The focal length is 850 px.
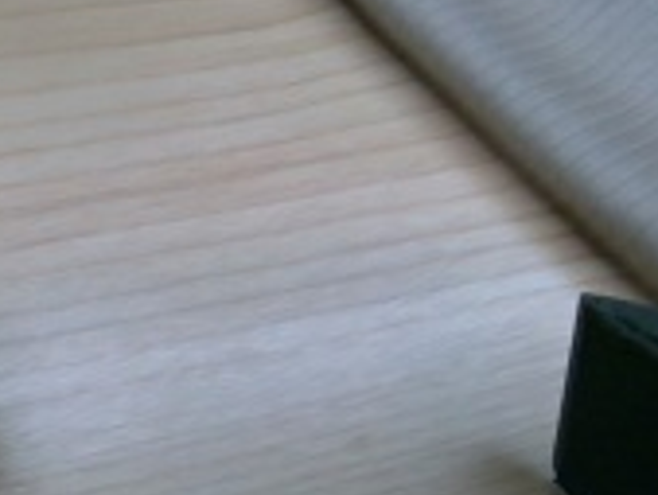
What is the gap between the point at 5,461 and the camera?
96 millimetres

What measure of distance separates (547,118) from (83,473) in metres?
0.087

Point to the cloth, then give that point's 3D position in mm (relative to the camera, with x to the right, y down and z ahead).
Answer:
(613,44), at (46, -33, 152)

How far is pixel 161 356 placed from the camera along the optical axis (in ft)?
0.352

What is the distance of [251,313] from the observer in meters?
0.113

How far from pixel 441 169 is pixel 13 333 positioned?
6.7 centimetres

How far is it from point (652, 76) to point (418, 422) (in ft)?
0.248

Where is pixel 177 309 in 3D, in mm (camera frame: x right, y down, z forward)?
(-20, 8, 111)

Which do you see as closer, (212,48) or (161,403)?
(161,403)

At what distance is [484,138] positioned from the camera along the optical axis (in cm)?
13.8

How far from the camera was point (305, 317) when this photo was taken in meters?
0.115

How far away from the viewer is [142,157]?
0.124 m

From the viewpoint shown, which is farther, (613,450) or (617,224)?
(617,224)

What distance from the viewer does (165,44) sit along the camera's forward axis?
0.137m

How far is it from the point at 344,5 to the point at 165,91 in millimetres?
36

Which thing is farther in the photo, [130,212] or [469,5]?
[469,5]

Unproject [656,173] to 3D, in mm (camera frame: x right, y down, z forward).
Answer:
(48, -11, 138)

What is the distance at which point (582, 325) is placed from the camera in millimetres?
92
